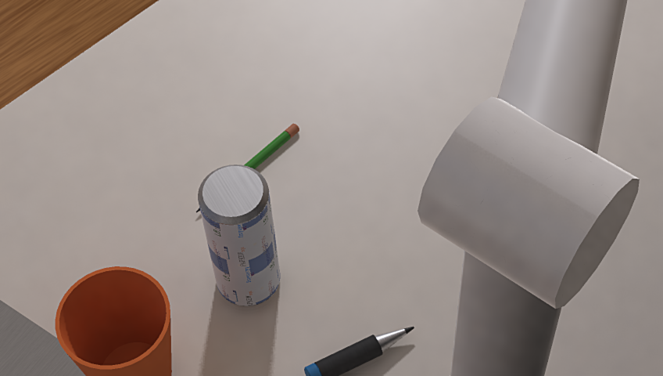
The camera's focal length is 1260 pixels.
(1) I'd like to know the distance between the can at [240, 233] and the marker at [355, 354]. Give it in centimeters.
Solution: 13.9
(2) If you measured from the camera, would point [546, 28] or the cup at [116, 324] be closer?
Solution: point [546, 28]
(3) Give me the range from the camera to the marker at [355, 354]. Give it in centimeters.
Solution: 98.4
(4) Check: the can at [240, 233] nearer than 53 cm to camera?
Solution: nope
